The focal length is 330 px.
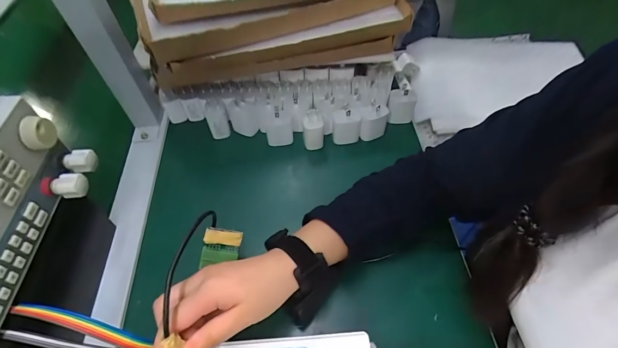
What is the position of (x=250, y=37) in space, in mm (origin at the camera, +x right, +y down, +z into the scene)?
(-81, -190, 460)

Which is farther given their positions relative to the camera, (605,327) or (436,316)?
(436,316)

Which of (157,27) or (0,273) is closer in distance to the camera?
(0,273)

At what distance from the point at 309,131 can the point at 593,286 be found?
0.344 meters

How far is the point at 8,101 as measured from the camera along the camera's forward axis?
0.286m

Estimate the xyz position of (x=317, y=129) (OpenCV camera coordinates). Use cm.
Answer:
(1.3, -6.4, 47.4)

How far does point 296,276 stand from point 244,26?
0.323m

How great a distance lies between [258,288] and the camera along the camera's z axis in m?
0.292

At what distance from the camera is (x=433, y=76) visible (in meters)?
0.779

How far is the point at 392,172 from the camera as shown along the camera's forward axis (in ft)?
1.324

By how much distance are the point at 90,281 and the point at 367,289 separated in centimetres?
34.5

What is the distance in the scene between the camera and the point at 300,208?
548mm

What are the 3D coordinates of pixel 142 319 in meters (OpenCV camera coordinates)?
(-0.190, 0.166, 0.379)

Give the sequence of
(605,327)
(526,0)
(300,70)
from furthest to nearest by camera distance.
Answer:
(526,0), (300,70), (605,327)

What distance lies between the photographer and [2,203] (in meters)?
0.267

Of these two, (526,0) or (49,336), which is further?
(526,0)

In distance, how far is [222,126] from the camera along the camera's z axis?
0.504 meters

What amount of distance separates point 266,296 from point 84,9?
0.381 meters

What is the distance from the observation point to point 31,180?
29.2 centimetres

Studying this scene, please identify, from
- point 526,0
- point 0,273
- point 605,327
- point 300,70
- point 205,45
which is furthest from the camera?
point 526,0

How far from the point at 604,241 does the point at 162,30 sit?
0.525m

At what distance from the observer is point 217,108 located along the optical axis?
488 mm
